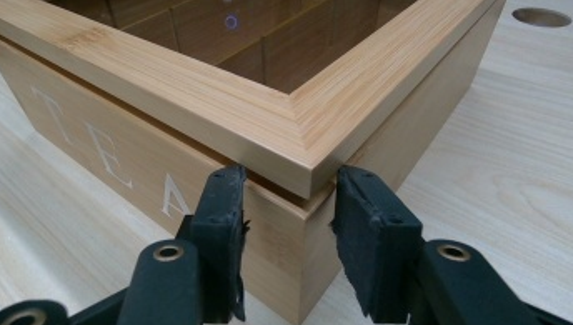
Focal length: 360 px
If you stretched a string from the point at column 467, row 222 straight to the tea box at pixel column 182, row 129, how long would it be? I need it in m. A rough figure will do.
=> 0.16 m
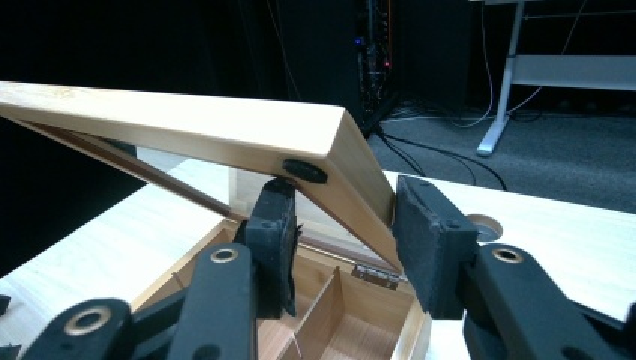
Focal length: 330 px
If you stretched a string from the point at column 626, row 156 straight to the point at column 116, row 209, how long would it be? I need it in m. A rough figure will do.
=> 1.99 m
